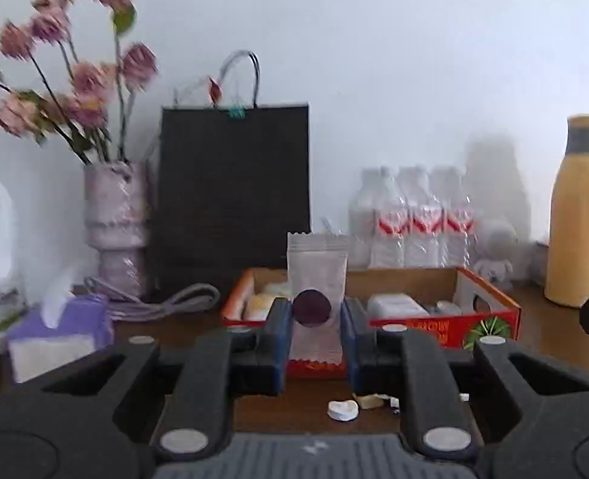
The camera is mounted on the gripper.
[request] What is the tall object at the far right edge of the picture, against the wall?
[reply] It is a yellow bottle with a grey band near its top.
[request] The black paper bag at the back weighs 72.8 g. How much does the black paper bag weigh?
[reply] 72.8 g
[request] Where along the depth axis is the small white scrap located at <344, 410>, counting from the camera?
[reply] 38.4 cm.
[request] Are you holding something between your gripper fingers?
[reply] Yes, I have a small packet between my fingers.
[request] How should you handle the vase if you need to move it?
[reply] Slowly, keeping it upright
